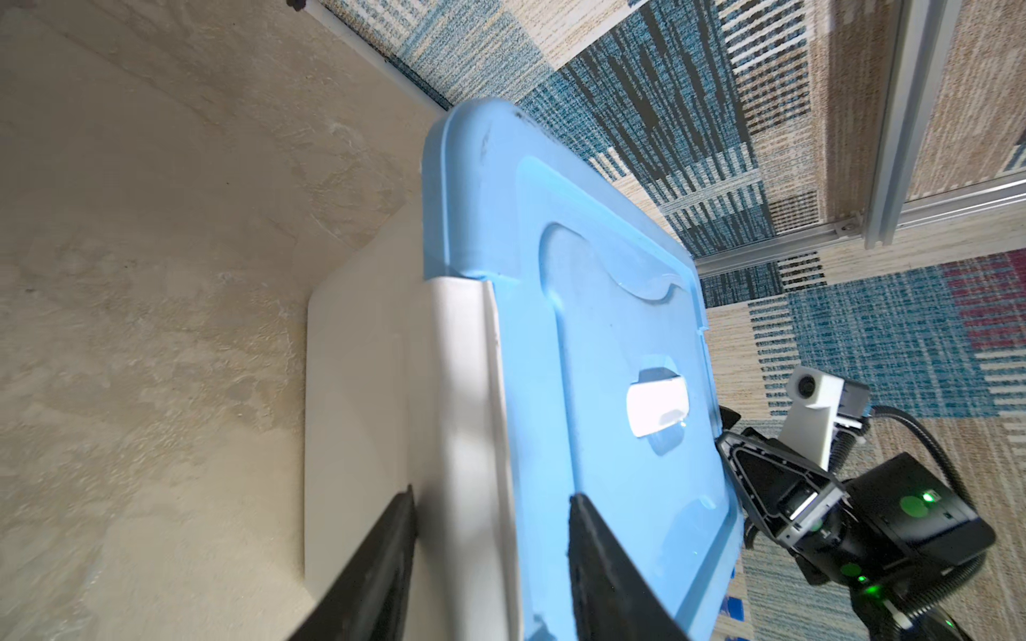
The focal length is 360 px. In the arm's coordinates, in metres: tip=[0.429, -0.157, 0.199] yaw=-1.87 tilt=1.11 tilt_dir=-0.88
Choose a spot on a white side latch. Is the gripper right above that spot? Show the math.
White side latch: pixel (461, 415)
Spot straight below the gripper: (489, 516)
Gap right in the picture ≈ -0.010 m
Gap up in the picture ≈ 0.023 m
Picture right, in the arm's axes = (cos(yaw), sin(yaw)) = (cos(-1.87), sin(-1.87)) = (-0.295, -0.956)
Picture up, in the arm's axes = (-sin(yaw), cos(yaw)) = (0.956, -0.295)
Move = gap right × picture right + gap up × picture up = -0.010 × (-0.295, -0.956) + 0.023 × (0.956, -0.295) = (0.025, 0.003) m
New position = tip + move = (0.429, -0.157) + (0.025, 0.003) = (0.454, -0.154) m
Length of the move = √(0.025² + 0.003²) = 0.025 m
Lined up (within 0.02 m)? 0.025 ≥ 0.02, so no
